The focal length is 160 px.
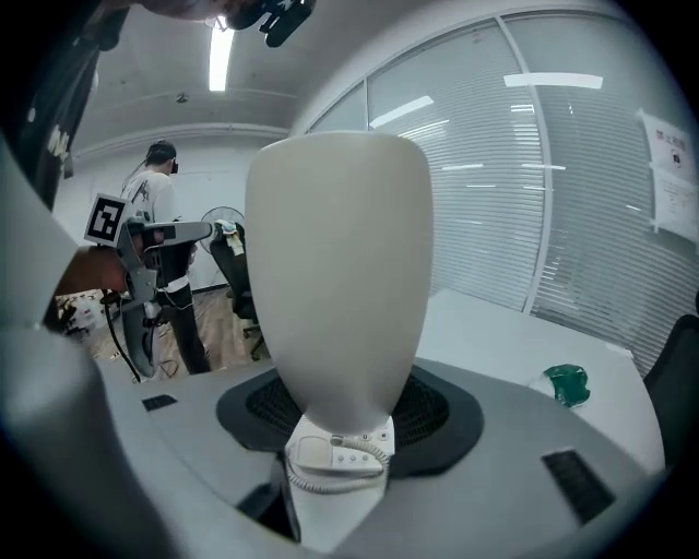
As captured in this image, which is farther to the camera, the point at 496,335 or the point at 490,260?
the point at 490,260

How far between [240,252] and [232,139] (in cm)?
303.4

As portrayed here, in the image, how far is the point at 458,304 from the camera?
0.69 meters

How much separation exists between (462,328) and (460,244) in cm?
45.2

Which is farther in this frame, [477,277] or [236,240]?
[236,240]

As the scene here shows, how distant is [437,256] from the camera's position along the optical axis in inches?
34.18

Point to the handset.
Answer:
[340, 272]

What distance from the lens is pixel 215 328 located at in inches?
66.86

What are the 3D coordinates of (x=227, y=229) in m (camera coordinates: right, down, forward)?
(-0.965, -0.373, 1.143)

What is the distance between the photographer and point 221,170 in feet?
7.93

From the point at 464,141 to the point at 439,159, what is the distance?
166mm

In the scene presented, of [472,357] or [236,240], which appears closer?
[472,357]

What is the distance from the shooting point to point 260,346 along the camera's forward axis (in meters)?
1.48

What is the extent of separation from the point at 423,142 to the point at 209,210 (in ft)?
11.76

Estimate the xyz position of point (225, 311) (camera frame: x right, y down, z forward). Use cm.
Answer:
(-179.1, 52.5, 209.2)

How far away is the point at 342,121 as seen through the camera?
48.92 inches

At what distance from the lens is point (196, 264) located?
247.8 cm

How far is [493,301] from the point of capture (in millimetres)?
653
